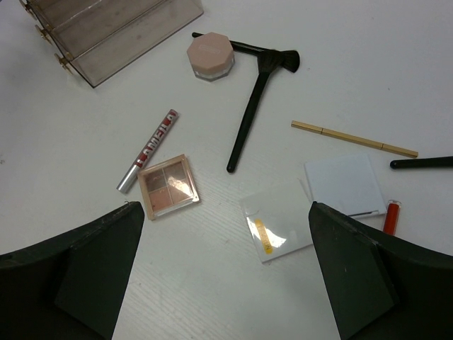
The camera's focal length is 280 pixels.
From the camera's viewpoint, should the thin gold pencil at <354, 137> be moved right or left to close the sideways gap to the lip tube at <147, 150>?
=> left
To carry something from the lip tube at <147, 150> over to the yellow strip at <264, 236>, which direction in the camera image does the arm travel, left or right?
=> right
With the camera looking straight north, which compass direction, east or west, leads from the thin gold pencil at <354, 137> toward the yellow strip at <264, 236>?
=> west
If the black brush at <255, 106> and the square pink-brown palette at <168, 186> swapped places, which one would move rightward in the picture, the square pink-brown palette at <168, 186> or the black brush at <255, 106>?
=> the square pink-brown palette
